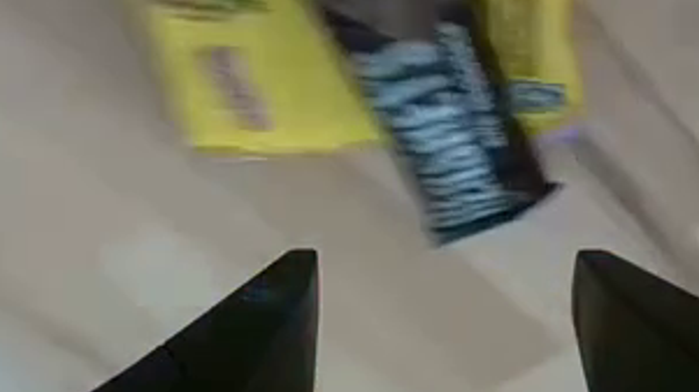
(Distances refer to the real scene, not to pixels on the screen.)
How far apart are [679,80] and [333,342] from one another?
0.353 ft

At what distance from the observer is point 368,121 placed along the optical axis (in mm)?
149

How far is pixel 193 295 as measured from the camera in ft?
0.634

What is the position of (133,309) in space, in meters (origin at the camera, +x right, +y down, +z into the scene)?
(-0.054, 0.029, 0.197)

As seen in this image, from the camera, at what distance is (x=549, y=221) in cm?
17.3

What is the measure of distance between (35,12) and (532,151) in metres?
0.099

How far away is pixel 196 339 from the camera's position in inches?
3.04

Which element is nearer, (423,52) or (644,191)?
(423,52)

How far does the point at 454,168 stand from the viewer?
14.2 cm

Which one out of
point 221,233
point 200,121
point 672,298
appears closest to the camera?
point 672,298

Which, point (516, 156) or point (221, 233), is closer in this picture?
point (516, 156)

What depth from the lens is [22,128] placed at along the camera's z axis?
0.539 ft

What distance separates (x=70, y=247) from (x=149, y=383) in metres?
0.126

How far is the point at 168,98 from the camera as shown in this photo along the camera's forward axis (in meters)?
0.157

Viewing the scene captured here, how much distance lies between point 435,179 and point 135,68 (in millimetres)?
64

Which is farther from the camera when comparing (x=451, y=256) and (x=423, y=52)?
(x=451, y=256)

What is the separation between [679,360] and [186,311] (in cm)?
14.3

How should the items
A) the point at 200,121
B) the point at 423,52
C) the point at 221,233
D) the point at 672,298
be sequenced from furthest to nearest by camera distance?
the point at 221,233, the point at 200,121, the point at 423,52, the point at 672,298

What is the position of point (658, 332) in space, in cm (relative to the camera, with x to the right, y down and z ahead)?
(3.3, 1.5, 8.0)

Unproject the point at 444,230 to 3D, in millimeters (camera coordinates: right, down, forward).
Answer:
(20, 7, 154)

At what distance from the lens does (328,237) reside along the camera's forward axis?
0.179 metres

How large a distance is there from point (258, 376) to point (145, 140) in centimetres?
10.4

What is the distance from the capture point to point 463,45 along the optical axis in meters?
0.128
